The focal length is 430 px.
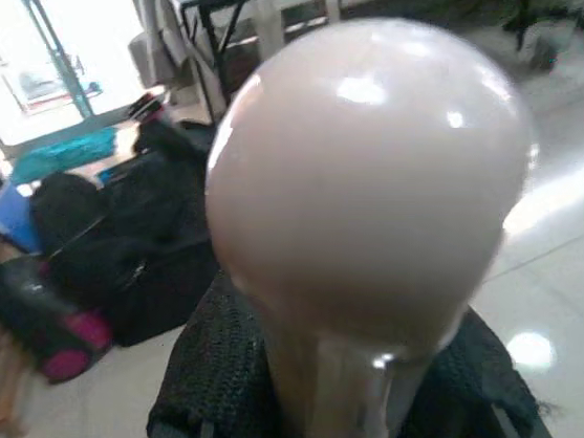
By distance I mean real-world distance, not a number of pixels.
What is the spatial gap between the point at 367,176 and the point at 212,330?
0.031 metres

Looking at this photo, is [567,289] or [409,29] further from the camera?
[567,289]

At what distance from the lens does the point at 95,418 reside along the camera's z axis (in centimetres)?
91.0

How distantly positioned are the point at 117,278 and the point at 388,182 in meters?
0.930

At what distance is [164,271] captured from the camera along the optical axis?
0.951 metres

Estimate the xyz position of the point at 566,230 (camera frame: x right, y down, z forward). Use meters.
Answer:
(0.681, 0.027, 1.067)

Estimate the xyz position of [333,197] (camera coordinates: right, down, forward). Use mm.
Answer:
(5, -3, 52)

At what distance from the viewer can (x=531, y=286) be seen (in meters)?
0.964

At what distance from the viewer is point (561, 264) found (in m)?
0.994

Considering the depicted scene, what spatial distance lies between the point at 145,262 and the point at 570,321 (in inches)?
35.27

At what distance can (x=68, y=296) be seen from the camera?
0.933 m

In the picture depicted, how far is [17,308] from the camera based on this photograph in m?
0.893

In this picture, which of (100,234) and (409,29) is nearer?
(409,29)

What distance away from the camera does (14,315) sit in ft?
2.935

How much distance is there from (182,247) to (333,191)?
0.929 meters

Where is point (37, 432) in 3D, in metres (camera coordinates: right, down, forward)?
(-0.546, 0.458, 0.915)

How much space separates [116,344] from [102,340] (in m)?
0.054

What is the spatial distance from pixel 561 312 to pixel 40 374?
118.9cm

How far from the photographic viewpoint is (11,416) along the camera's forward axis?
34.45 inches

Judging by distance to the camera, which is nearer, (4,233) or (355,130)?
(355,130)

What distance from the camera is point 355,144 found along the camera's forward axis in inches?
2.01
